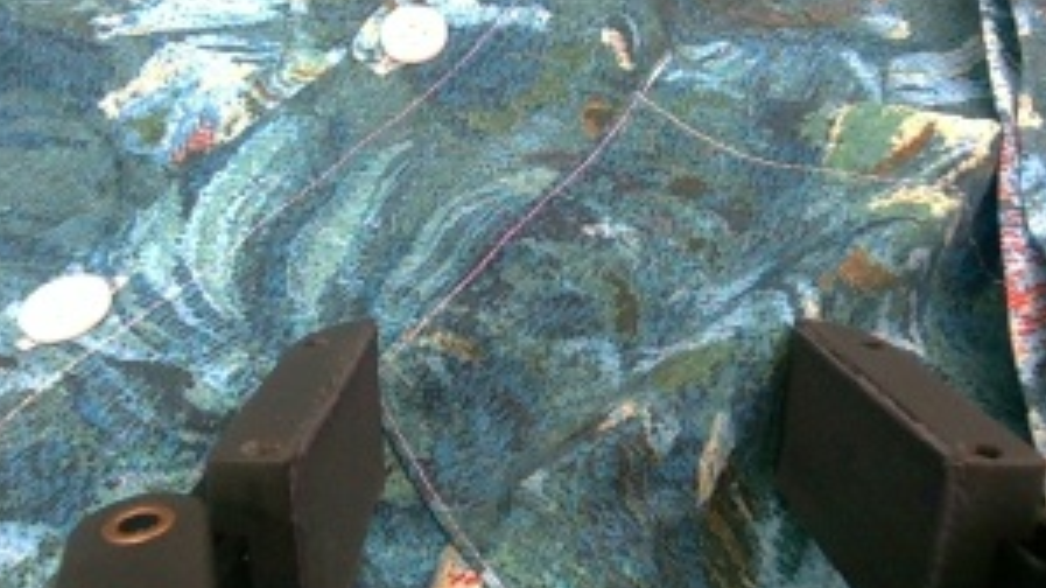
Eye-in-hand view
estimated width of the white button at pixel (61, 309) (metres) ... 0.014
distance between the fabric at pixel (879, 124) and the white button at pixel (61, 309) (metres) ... 0.127
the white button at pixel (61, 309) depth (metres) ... 0.112
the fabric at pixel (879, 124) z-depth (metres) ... 0.118
